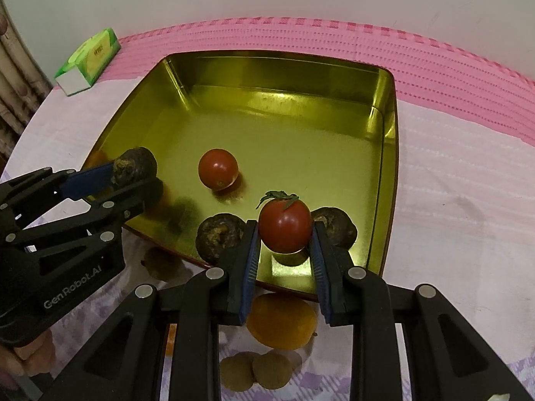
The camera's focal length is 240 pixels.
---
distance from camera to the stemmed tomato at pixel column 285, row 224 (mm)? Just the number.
106
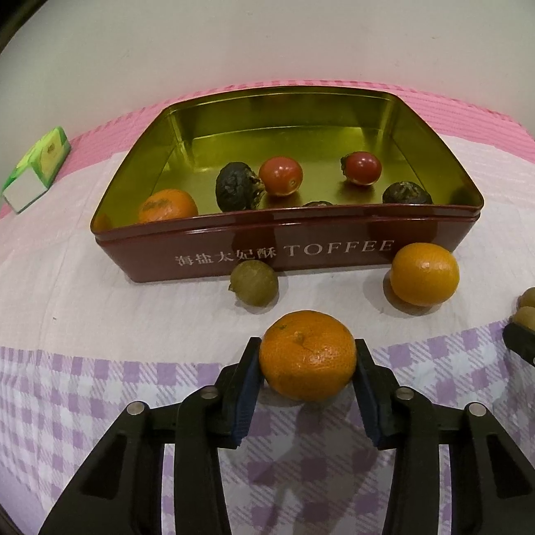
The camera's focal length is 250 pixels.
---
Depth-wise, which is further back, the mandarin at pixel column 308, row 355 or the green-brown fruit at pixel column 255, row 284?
green-brown fruit
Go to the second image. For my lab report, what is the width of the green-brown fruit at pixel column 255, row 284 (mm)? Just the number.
26
